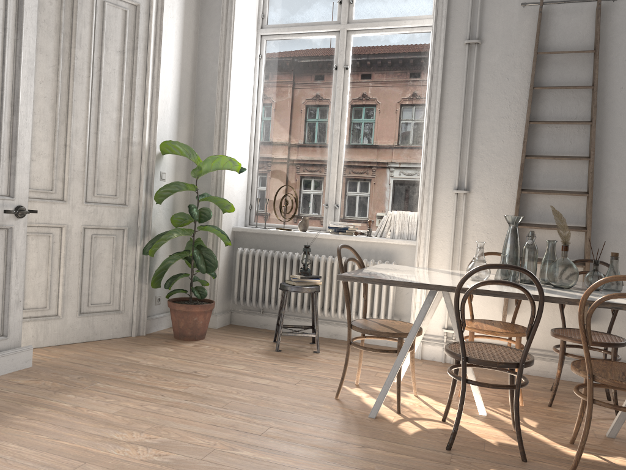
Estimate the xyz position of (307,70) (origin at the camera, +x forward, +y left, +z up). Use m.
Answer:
(5.23, 0.06, 1.63)

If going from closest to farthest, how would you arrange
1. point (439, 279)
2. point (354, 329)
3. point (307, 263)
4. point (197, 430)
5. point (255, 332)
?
point (197, 430) < point (439, 279) < point (354, 329) < point (307, 263) < point (255, 332)

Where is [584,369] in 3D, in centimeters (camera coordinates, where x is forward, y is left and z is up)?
(254, -127, -61)

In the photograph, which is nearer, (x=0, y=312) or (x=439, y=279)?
(x=439, y=279)

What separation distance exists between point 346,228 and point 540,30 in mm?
2172

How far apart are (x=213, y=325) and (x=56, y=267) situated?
1.52 m

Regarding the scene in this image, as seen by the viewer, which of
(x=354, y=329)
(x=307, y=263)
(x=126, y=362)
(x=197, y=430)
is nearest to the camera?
(x=197, y=430)

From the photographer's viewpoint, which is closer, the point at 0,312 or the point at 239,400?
the point at 239,400

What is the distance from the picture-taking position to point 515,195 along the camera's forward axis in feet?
13.6

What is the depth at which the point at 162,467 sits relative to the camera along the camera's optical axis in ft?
7.34

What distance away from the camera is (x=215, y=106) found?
4.99m

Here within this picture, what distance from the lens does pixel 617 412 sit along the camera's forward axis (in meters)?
3.22

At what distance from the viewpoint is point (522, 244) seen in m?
4.12

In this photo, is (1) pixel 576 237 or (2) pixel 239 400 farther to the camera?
(1) pixel 576 237

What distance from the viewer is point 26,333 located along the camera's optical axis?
3858 millimetres

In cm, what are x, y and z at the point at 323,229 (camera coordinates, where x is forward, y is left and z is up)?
(517, -10, 10)

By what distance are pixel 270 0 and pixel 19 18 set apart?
268 centimetres

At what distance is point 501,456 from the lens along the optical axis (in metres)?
2.58

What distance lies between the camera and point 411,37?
4.89m

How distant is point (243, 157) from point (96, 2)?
1.83 metres

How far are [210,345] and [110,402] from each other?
144cm

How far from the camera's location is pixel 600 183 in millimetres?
3941

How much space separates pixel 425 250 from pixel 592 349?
1.37 meters
